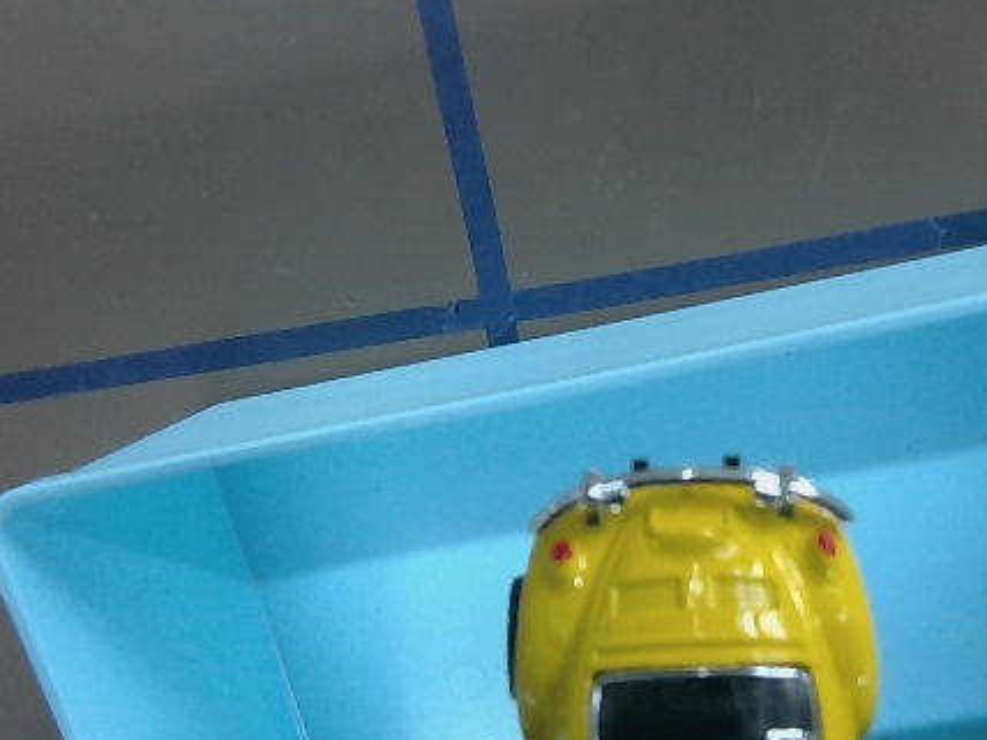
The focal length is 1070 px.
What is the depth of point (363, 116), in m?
0.32
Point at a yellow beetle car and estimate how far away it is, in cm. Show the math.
Pixel: (692, 637)
Edge pixels: (520, 715), (872, 715)
Span in pixels = 872 - 520 = 352 px
Actual span ≈ 4.5 cm
Distance = focal length · actual span / span in pixels = 1070 · 4.5 / 352 = 13.7 cm
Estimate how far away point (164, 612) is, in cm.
31.2
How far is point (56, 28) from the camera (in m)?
0.32
